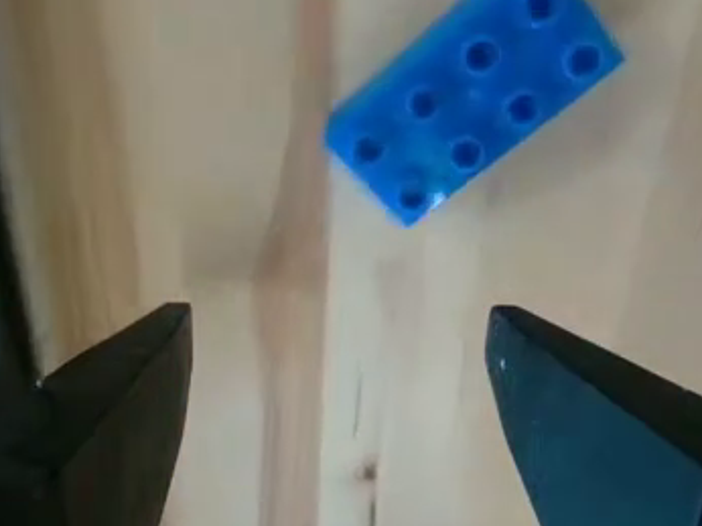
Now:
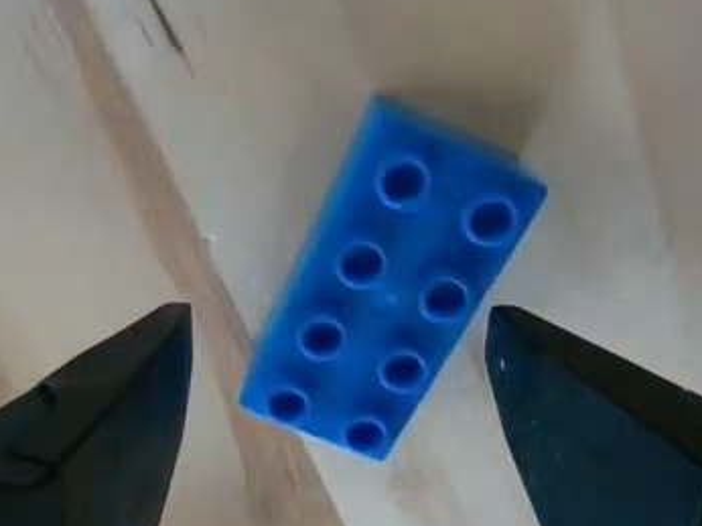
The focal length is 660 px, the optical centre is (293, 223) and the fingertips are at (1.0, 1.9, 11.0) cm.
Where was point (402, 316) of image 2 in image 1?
[487, 110]
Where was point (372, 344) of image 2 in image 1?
[455, 123]
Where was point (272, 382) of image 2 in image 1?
[367, 128]
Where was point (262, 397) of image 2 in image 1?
[352, 137]
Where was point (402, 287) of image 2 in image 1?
[499, 86]
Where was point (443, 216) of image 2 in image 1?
[553, 44]
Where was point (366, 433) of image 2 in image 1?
[413, 195]
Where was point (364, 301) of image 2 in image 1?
[467, 87]
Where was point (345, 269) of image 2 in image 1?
[468, 54]
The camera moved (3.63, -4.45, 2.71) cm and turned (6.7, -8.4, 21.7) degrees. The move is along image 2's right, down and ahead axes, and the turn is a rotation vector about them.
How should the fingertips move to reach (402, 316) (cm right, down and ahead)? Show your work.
Same point in image 1: (487, 110)
Lens distortion: small
Without the rotation = (487, 110) rotated by (-6.7, 8.4, -21.7) degrees = (546, 99)
Parallax in y = 99 - 316 = -217 px
Pixels from centre = 99 - 223 = -124 px
Depth = (focal length * move down - pixels from centre * move ahead) / parallax = (660 * (-4.45) - (-124) * 2.71) / (-217) = (-2937 - (-336.04)) / (-217) = -2600.96 / (-217) = 12.0 cm
Right of the camera = (x - centre x) * depth / focal length = (402 - 293) * 12.0 / 660 = 2.0 cm
Down from the camera = (y - centre y) * depth / focal length = (316 - 223) * 12.0 / 660 = 1.7 cm
From the fingertips = (right, down, depth) - fingertips = (2.0, 1.7, 12.0) - (1.0, 1.9, 11.0) = (1.0, -0.2, 1.0) cm
Would closing now pinch that exact spot? maybe
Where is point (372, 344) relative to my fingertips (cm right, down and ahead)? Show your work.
Same point in image 1: (455, 123)
Lens distortion: small
Without the rotation = (455, 123) rotated by (-6.7, 8.4, -21.7) degrees = (520, 124)
Parallax in y = 124 - 344 = -220 px
Pixels from centre = 124 - 223 = -99 px
Depth = (focal length * move down - pixels from centre * move ahead) / parallax = (660 * (-4.45) - (-99) * 2.71) / (-220) = (-2937 - (-268.29)) / (-220) = -2668.71 / (-220) = 12.1 cm
Right of the camera = (x - centre x) * depth / focal length = (372 - 293) * 12.1 / 660 = 1.4 cm
Down from the camera = (y - centre y) * depth / focal length = (344 - 223) * 12.1 / 660 = 2.2 cm
From the fingertips = (right, down, depth) - fingertips = (1.4, 2.2, 12.1) - (1.0, 1.9, 11.0) = (0.4, 0.3, 1.1) cm
Would closing now pinch that exact spot? maybe
